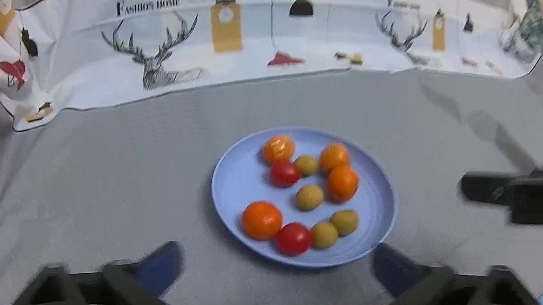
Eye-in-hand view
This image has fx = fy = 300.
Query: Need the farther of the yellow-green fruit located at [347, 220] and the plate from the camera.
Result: plate
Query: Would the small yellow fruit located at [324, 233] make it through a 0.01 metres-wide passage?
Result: No
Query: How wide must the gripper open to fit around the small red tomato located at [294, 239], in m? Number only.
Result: 0.032
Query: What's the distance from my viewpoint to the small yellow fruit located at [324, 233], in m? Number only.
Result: 0.279
